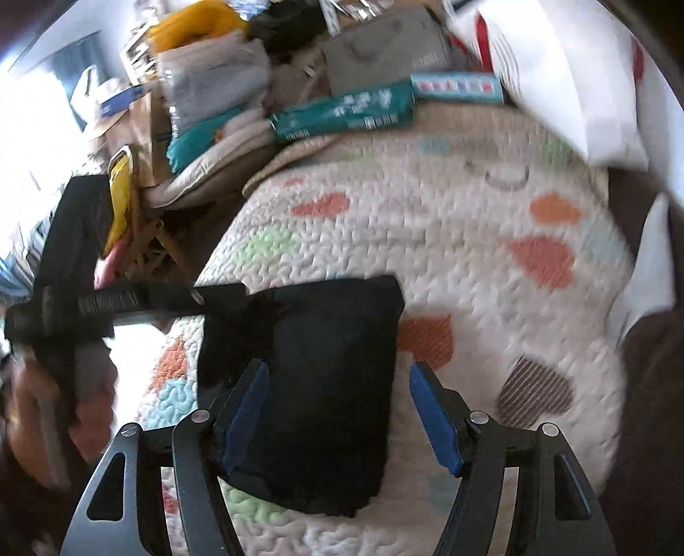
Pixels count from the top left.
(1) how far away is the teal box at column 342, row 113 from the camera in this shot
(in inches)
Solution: 17.5 in
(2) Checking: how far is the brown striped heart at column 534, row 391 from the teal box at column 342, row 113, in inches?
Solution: 21.8 in
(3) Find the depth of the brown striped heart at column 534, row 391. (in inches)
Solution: 6.7 in
